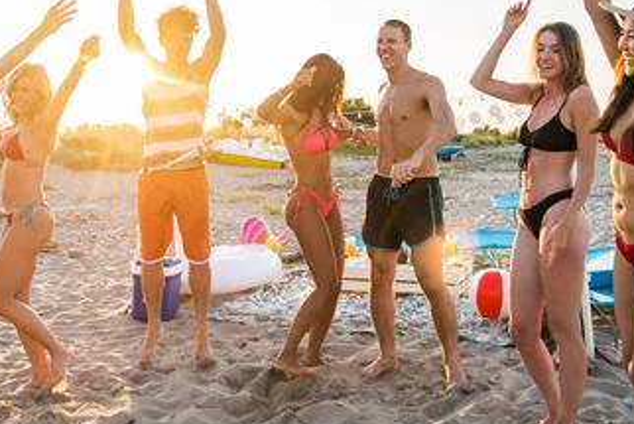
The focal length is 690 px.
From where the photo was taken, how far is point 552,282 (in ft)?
12.1

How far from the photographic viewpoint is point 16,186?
428 centimetres

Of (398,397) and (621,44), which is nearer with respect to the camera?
(621,44)

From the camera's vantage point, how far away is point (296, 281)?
795 cm

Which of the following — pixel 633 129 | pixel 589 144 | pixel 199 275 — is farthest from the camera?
pixel 199 275

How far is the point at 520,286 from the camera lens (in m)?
3.81

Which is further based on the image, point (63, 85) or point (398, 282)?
point (398, 282)

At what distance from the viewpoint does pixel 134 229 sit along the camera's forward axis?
41.1ft

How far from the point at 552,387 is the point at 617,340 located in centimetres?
195

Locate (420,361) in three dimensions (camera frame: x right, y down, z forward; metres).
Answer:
(0.77, 1.12, 5.31)

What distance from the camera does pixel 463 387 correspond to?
461cm

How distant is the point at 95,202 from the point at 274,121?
14213 millimetres

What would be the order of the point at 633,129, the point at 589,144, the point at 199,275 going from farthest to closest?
the point at 199,275, the point at 589,144, the point at 633,129

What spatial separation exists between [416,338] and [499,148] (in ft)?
135

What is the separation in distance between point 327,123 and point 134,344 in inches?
98.6

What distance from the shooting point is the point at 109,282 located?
816cm

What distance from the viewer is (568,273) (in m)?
3.64

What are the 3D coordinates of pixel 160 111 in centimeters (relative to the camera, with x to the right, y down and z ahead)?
(-113, -72, 486)

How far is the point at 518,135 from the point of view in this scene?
12.9ft

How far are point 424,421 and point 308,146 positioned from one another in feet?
6.18

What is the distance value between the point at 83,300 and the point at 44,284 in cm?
110

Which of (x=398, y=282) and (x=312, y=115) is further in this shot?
(x=398, y=282)

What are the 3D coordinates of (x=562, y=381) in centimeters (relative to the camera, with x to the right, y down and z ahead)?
(134, 92, 389)
